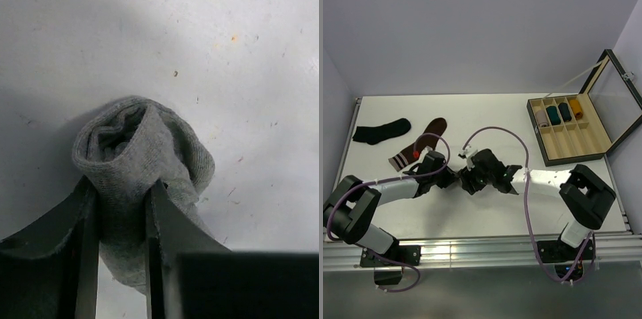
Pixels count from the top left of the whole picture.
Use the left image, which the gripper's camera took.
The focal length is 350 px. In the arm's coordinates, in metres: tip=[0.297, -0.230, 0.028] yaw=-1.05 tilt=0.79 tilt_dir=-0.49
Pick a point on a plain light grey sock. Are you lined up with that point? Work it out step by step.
Plain light grey sock: pixel (141, 155)
Spot straight below the gripper: (99, 161)
Offset right in the image ≈ -0.003 m
Offset up in the image ≈ 0.019 m
Image right, in the arm's axes = (cos(yaw), sin(yaw)) = (cos(-1.05), sin(-1.05)) = (0.498, -0.867)
Image up, in the arm's axes = (-sin(yaw), cos(yaw)) = (0.867, 0.498)
Move = offset right × image right + offset up × image up = -0.003 × (0.498, -0.867) + 0.019 × (0.867, 0.498) = (0.015, 0.012) m
Goal = tip + move = (0.297, -0.230) + (0.015, 0.012) = (0.312, -0.218) m
Length of the move = √(0.015² + 0.012²) = 0.019 m
Lined up (within 0.02 m)? 0.019 < 0.02, so yes
